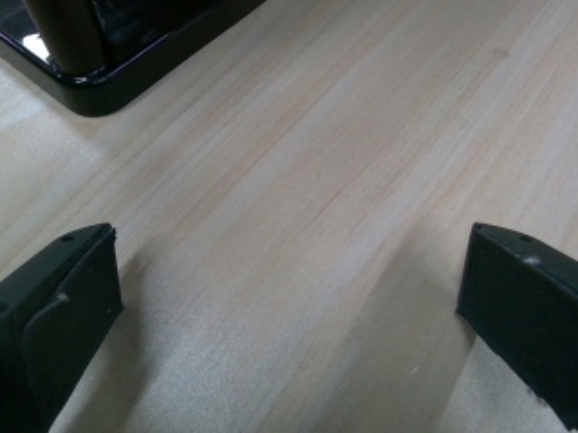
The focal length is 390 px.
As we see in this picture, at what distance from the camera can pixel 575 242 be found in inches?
4.73

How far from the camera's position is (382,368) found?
3.86 inches

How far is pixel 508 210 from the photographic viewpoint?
12.3cm

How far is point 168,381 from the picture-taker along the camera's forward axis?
9.1cm

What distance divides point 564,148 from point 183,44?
0.433 ft

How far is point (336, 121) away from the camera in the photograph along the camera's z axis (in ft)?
0.435

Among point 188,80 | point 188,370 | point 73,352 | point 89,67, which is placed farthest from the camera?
point 188,80

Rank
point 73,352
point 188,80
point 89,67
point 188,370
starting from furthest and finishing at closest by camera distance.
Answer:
point 188,80, point 89,67, point 188,370, point 73,352

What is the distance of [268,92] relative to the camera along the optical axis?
13.6cm

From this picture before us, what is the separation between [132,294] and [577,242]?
4.95 inches

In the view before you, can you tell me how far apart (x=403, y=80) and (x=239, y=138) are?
0.064m

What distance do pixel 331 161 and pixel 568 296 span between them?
7.3cm

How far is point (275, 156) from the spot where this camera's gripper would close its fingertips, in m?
0.029

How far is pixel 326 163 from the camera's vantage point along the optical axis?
124 millimetres

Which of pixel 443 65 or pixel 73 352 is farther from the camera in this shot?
pixel 443 65

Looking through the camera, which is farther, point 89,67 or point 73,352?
point 89,67

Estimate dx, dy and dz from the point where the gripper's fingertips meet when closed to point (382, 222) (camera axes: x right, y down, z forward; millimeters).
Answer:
(28, -6, 3)

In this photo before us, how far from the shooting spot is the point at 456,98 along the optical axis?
14.2cm

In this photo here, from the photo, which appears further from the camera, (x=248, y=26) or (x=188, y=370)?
(x=248, y=26)

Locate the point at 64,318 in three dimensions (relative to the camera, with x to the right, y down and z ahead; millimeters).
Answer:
(-38, 17, 63)

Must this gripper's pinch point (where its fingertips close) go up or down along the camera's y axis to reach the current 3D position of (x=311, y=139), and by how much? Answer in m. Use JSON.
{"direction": "up", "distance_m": 0.032}

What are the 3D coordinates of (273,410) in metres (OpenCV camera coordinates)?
(-0.004, 0.045, 0.091)

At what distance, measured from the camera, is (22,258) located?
10.0 cm

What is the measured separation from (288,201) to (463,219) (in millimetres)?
52

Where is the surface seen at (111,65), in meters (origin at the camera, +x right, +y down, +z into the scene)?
(-0.056, -0.047, 0.117)

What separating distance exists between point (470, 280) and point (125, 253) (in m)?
0.086

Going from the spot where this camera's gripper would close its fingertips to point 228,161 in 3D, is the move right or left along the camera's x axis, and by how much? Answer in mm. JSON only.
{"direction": "left", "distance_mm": 18}
